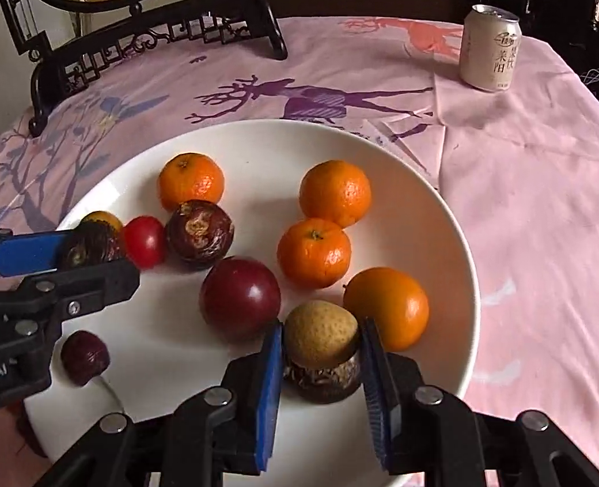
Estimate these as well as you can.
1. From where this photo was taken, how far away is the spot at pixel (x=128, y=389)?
The depth is 0.161 metres.
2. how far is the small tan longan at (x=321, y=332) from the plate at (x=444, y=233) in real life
About 0.092 metres, straight-line.
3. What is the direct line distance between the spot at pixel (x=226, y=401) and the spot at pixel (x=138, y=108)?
That's roughly 0.376 metres.
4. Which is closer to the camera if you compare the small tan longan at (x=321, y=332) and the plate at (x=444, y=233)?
The small tan longan is nearer.
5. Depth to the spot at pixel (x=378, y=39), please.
The depth is 0.425 metres.
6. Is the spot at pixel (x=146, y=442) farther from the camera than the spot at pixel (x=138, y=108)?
No.
